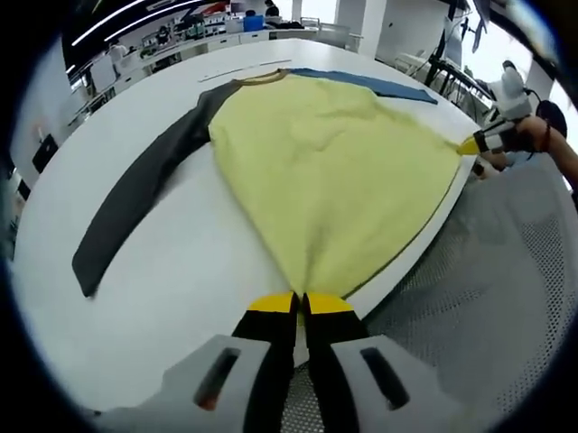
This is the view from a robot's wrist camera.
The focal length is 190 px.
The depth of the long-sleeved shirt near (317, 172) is 18.8 cm.
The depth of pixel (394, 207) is 17.3 cm.
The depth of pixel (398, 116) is 27.5 cm.
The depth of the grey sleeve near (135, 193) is 17.3 cm.
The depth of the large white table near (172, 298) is 12.5 cm.
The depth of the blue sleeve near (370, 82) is 37.8 cm.
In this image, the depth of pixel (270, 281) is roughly 14.1 cm.
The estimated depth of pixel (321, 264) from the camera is 14.2 cm.
